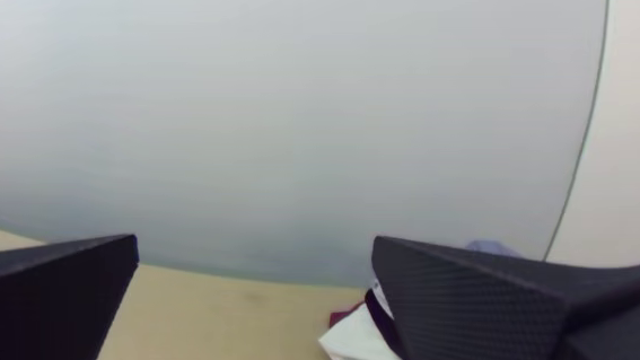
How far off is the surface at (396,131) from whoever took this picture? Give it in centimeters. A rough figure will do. 63
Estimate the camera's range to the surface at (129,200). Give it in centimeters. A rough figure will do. 66
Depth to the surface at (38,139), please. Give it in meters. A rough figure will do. 0.61
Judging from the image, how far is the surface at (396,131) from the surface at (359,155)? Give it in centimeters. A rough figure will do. 7
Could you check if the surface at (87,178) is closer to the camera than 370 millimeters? no
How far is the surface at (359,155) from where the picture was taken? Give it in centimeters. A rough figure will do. 65
